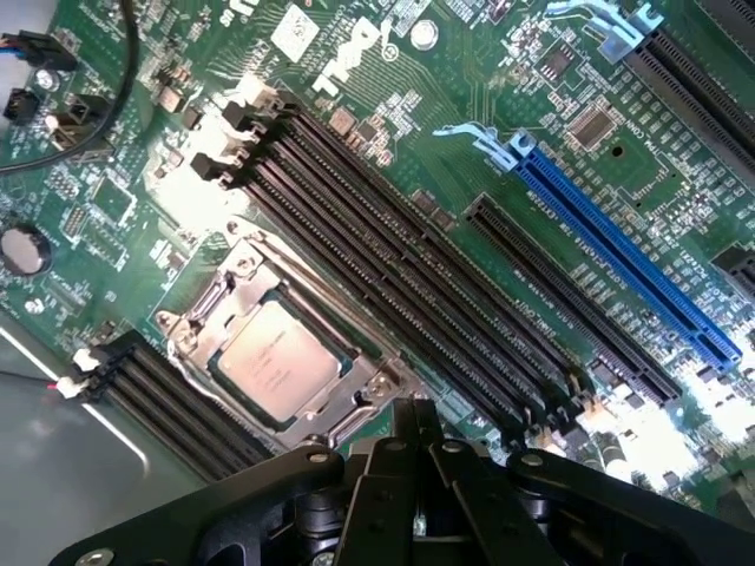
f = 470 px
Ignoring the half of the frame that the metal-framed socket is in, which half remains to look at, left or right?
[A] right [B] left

[A]

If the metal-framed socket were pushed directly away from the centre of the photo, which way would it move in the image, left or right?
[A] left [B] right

[A]

